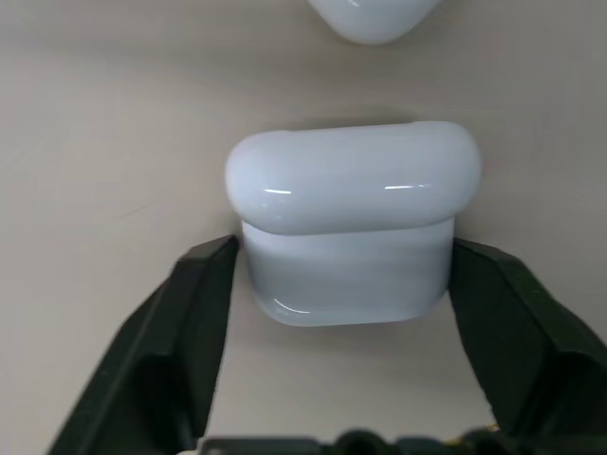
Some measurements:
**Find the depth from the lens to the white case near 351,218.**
Around 7.9 cm.

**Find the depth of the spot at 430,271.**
Around 8.7 cm.

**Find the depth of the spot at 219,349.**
Around 8.2 cm.

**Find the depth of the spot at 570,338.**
Around 6.1 cm.

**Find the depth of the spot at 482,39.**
Around 7.9 cm.

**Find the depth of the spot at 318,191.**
Around 7.6 cm.

